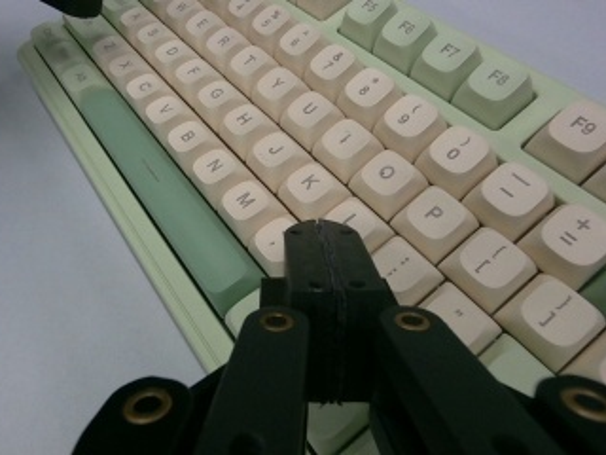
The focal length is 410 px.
open gripper how much for the green space bar? Answer: 1.7 centimeters.
Q: distance between the green space bar @ [216, 260] and the keyboard @ [258, 116]? Answer: 5.6 centimeters.
